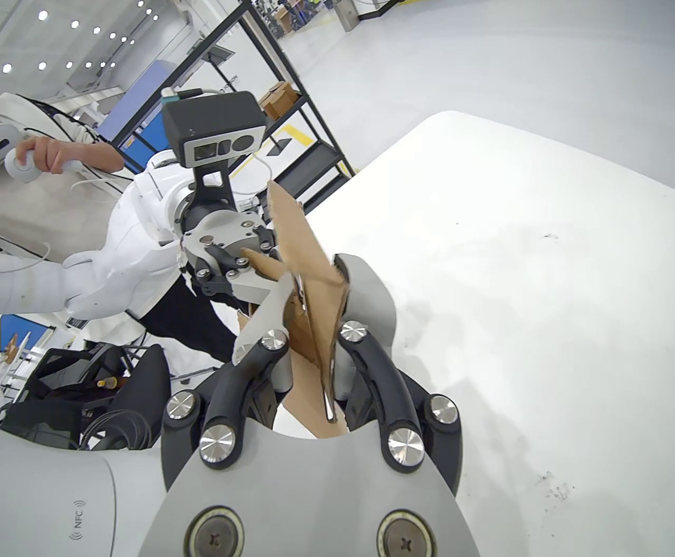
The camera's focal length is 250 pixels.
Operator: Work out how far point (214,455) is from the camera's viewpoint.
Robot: 0.054 m
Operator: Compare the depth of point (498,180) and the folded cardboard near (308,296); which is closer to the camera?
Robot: the folded cardboard near (308,296)
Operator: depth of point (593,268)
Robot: 0.253 m
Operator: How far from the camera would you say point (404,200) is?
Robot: 0.472 m
